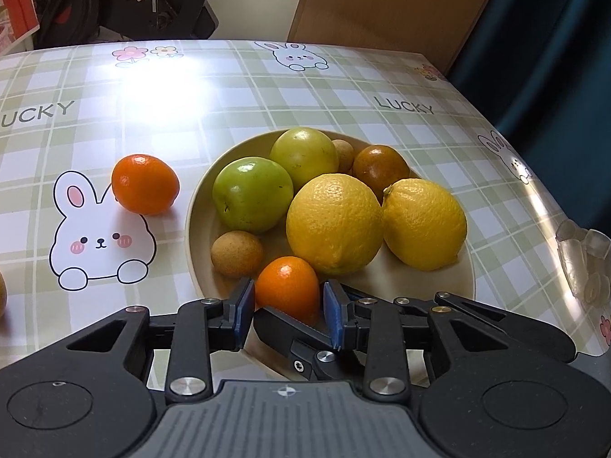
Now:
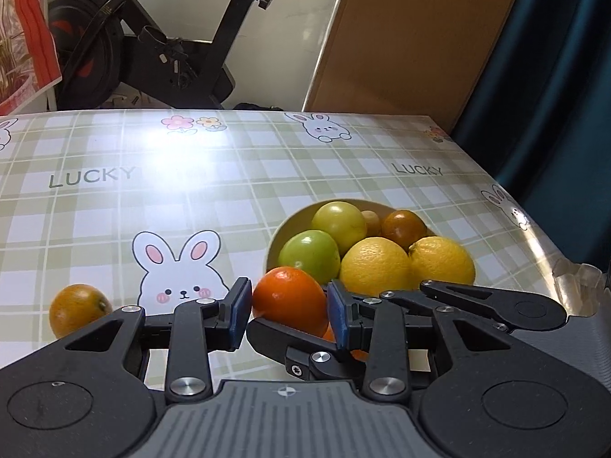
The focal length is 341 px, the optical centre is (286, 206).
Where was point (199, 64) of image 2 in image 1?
[179, 3]
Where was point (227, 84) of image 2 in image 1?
[209, 22]
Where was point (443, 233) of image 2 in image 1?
[429, 177]
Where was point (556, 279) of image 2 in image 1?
[560, 243]
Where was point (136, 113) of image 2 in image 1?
[88, 47]
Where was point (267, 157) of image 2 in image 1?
[224, 86]
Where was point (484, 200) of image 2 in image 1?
[481, 146]
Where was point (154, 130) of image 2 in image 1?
[103, 62]
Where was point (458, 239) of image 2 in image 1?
[449, 186]
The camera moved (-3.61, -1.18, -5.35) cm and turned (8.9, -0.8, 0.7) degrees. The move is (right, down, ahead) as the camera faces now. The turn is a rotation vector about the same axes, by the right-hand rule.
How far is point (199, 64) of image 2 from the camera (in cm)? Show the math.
Match in image 1: (179, 3)
Lens distortion: too large to triangulate
Estimated depth ≈ 96.8 cm
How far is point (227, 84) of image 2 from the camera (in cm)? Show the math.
Match in image 1: (209, 22)
Lens distortion: too large to triangulate
Estimated depth ≈ 102.5 cm
